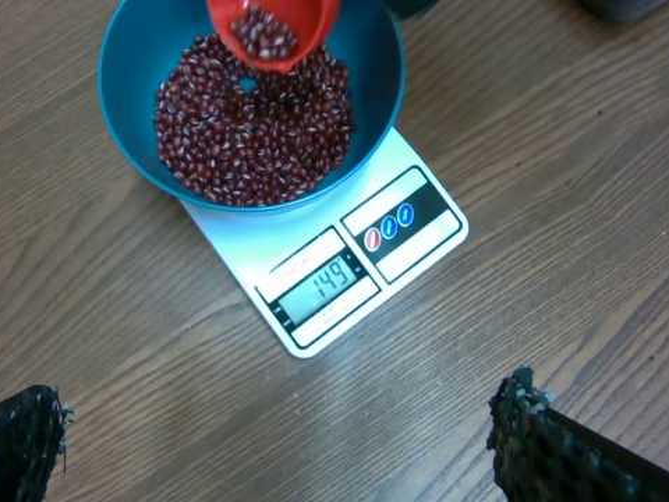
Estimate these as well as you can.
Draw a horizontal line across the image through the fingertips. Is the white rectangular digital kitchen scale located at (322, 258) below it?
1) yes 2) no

2)

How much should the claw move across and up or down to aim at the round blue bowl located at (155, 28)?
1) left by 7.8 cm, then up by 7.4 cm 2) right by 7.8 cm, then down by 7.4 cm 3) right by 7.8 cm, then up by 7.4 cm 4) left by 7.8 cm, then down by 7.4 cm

1)

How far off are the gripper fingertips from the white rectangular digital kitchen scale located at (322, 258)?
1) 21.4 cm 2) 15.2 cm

1)

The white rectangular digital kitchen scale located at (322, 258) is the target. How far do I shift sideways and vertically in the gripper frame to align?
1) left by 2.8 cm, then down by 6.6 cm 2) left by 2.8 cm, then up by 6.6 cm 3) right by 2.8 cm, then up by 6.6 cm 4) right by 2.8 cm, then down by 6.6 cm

4)

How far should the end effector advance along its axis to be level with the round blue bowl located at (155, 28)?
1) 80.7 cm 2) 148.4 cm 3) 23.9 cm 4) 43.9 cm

3)

